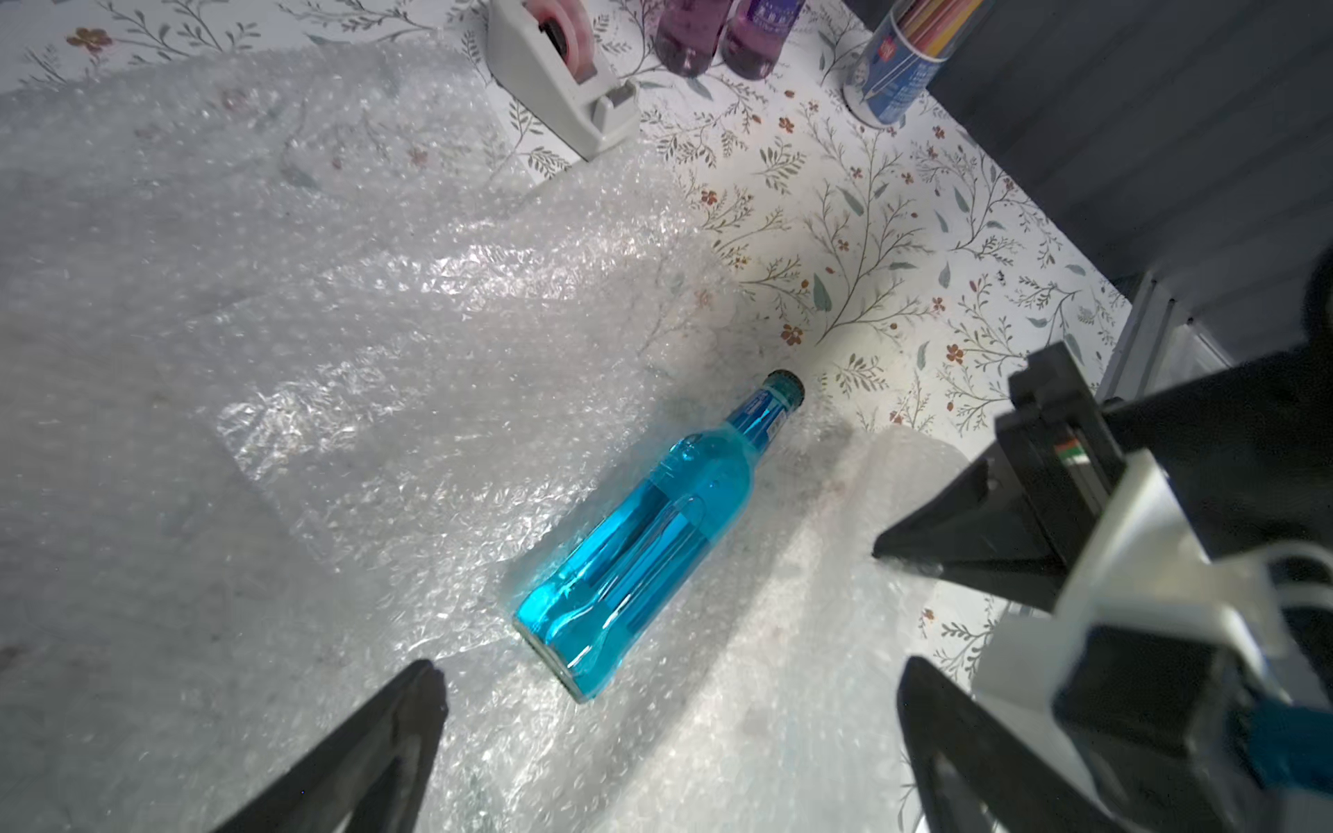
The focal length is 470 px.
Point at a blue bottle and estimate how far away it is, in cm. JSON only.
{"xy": [585, 617], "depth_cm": 21.2}
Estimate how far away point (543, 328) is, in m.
0.304
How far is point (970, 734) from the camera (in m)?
0.073
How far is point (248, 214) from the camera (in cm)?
27.1
